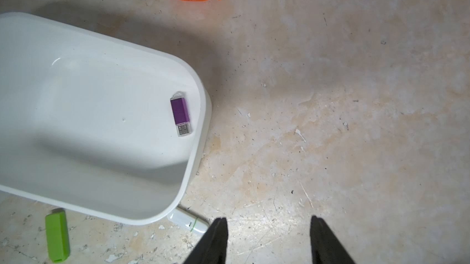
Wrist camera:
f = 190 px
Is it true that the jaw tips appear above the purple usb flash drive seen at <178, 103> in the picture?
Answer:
no
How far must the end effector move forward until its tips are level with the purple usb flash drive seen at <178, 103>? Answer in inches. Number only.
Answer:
6.5
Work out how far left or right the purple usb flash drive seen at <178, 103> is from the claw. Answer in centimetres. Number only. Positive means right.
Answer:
-10.9
